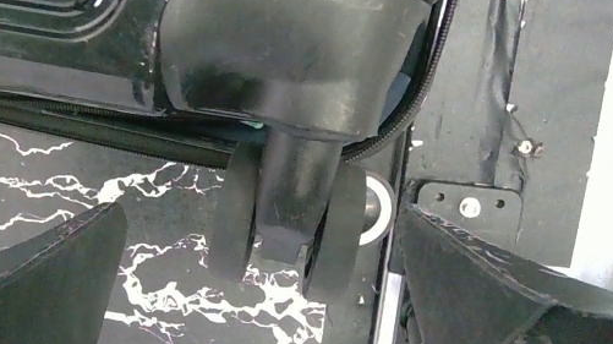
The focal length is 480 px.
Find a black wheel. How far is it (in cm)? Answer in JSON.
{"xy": [334, 236], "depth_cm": 16.6}
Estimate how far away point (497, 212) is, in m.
0.330
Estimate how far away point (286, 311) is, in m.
0.364
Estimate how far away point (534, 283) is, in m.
0.085
